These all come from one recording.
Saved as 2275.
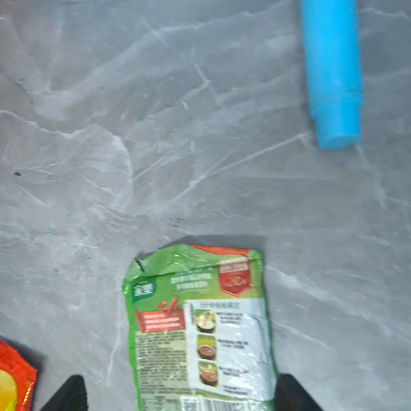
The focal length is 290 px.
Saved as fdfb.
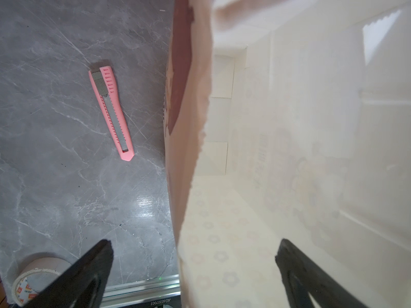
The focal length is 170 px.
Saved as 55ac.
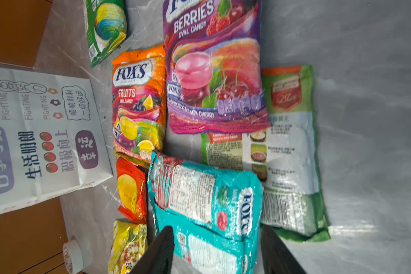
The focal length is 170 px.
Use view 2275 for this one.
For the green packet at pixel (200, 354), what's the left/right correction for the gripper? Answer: 18 millimetres to the right.
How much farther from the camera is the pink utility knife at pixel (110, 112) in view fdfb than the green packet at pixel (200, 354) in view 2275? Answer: 68 millimetres.
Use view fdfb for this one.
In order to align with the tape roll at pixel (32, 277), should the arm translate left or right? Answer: Left.
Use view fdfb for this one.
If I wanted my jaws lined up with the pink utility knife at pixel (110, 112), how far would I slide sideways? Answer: 133 millimetres to the left.
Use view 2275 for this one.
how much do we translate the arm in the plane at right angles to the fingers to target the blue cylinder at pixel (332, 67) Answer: 97 millimetres to the right, then 90 millimetres up.
